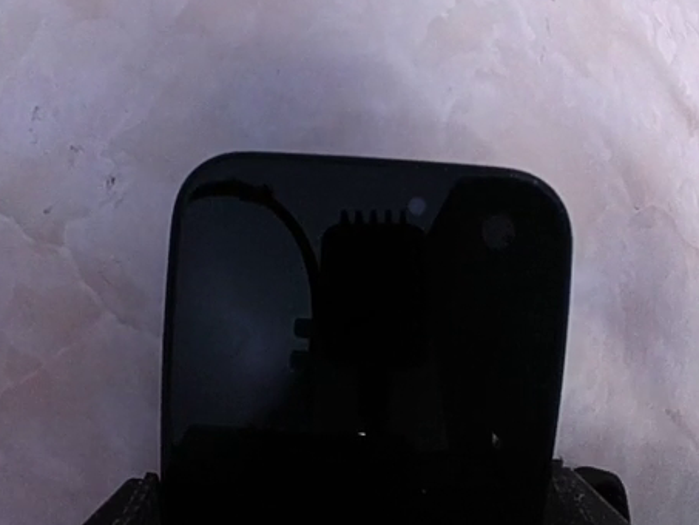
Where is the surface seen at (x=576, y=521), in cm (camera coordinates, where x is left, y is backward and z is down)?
(-3.6, -7.6, 4.2)

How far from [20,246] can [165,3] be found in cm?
6.2

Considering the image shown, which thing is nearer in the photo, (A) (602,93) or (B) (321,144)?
(B) (321,144)

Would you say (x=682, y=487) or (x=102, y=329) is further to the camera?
(x=682, y=487)

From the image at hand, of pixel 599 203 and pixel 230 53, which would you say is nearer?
pixel 230 53

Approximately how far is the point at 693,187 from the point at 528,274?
0.145 metres

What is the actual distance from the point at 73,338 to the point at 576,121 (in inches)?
6.05

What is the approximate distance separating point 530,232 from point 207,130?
69mm

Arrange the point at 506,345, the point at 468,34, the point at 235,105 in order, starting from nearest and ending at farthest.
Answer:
the point at 506,345 → the point at 235,105 → the point at 468,34

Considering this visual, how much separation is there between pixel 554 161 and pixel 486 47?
3.9cm

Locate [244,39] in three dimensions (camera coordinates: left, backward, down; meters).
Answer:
(0.024, -0.117, -0.051)

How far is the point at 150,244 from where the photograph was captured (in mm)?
106

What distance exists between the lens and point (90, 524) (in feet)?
0.242

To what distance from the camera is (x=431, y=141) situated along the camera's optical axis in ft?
0.445

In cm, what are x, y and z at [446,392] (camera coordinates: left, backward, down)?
(-1.7, -9.4, 2.3)

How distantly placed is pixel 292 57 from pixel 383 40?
26mm

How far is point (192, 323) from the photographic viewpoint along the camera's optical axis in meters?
0.095

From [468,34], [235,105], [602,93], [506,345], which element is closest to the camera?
[506,345]

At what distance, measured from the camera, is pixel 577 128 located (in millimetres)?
160

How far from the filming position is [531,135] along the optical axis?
0.495 feet

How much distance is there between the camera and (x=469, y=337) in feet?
0.310

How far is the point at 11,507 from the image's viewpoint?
0.089 meters

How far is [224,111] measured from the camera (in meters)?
0.114
